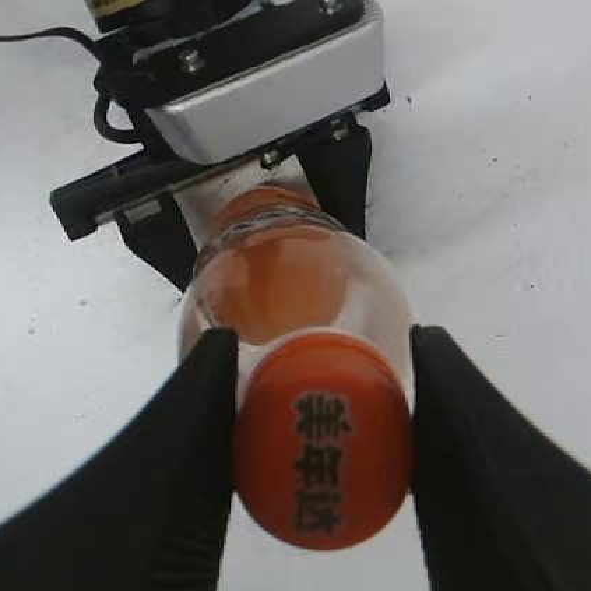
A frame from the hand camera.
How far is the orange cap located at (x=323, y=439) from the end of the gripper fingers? 1.8 centimeters.
